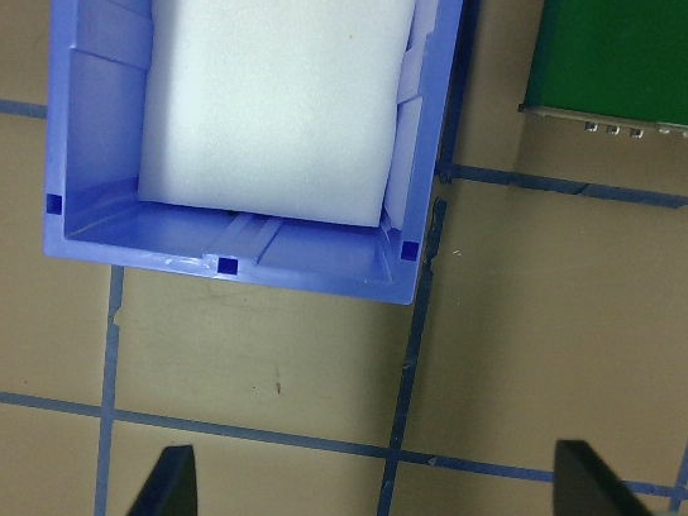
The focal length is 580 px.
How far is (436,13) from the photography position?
286mm

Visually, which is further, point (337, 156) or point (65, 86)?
point (337, 156)

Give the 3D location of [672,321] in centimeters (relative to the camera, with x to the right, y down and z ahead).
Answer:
(25.2, 4.9, 45.9)

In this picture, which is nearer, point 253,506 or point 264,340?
point 264,340

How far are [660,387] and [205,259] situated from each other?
0.374 meters

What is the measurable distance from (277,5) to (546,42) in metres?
0.172

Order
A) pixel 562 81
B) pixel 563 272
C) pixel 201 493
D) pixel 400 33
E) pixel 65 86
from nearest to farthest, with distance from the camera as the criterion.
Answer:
pixel 65 86 → pixel 562 81 → pixel 400 33 → pixel 563 272 → pixel 201 493

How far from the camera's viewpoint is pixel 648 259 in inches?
17.63

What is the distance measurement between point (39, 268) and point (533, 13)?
1.365 ft

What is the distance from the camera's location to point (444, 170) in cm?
43.4

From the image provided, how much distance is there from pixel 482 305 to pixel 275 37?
0.819 ft

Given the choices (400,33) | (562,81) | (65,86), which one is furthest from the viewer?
(400,33)

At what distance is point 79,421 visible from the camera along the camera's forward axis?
0.486 m

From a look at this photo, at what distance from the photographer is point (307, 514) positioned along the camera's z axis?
0.501m

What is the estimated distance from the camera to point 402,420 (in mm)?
481

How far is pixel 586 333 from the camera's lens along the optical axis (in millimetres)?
462

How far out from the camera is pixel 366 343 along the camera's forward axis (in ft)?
1.528

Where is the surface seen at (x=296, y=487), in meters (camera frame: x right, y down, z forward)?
(-0.040, 0.193, 0.496)

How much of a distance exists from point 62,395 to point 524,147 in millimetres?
416

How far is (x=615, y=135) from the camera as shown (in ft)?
1.401

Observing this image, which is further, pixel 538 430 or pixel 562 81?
pixel 538 430

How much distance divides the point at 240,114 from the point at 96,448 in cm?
30.8

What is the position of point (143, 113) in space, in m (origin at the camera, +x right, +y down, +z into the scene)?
(-0.137, -0.099, 0.394)
